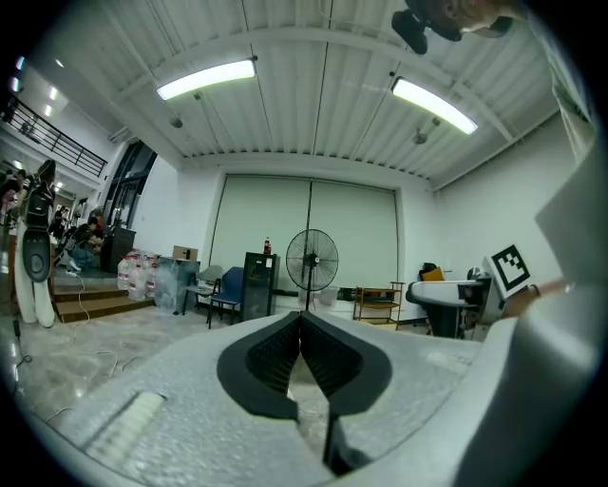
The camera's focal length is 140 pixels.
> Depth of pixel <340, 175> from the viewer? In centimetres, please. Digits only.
250.1
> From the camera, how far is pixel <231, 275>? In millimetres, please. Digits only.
2013
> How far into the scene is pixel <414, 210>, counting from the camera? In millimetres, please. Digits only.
2407
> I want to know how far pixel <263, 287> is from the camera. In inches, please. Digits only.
65.0
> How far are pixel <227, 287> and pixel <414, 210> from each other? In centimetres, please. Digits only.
365.0
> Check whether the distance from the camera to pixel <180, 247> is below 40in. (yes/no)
No.
